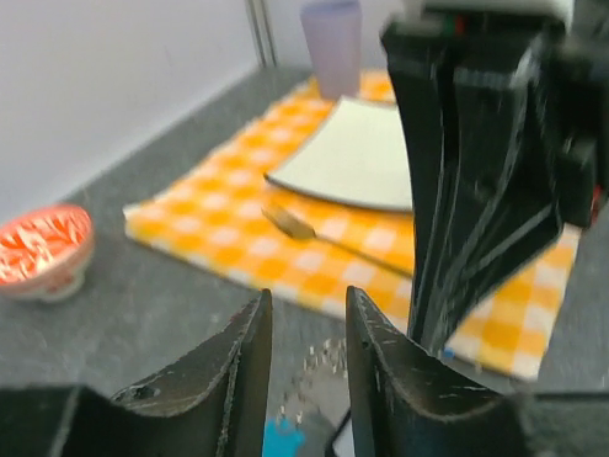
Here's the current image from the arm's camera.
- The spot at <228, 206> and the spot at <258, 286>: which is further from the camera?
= spot at <228, 206>
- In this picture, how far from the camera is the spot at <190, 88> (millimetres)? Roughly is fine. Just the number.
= 810
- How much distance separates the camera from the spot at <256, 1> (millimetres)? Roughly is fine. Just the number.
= 869
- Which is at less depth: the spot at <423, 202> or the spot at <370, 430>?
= spot at <370, 430>
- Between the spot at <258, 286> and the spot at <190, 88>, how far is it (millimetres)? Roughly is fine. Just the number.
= 486
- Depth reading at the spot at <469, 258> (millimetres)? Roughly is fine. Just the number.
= 183
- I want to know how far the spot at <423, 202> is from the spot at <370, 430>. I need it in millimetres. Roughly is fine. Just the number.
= 109
